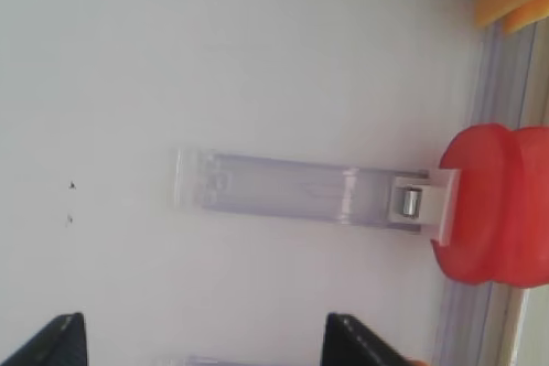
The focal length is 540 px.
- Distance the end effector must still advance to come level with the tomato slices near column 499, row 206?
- Roughly 11.9 cm.
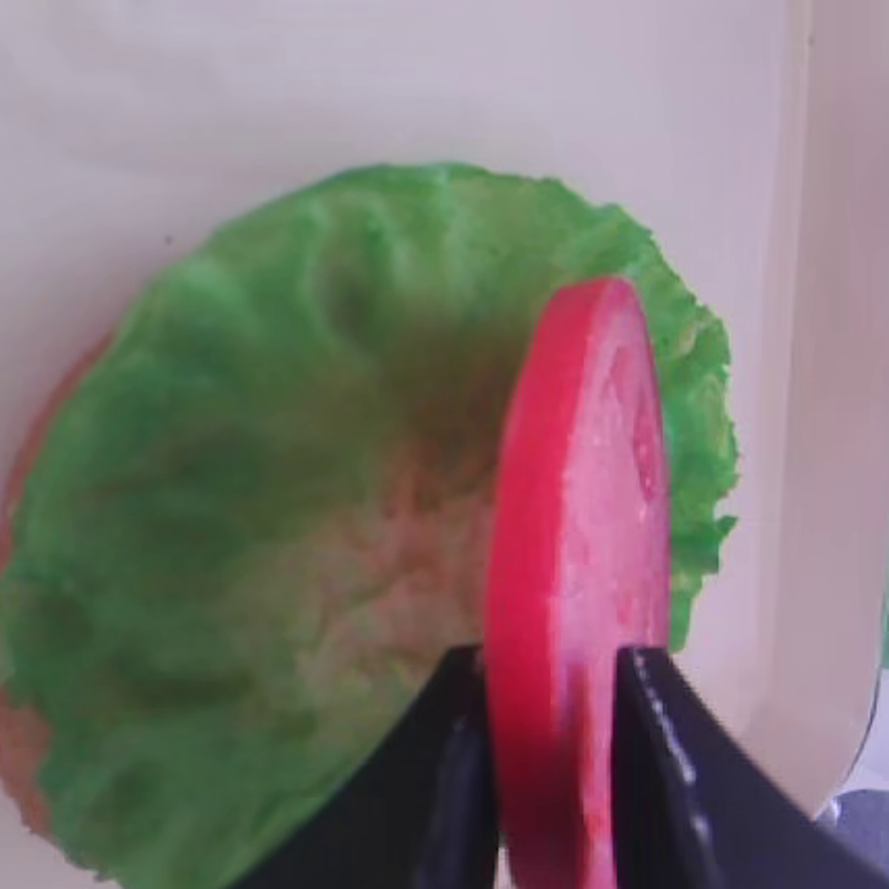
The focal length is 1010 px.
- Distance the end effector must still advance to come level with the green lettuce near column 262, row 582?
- Roughly 1.9 cm.
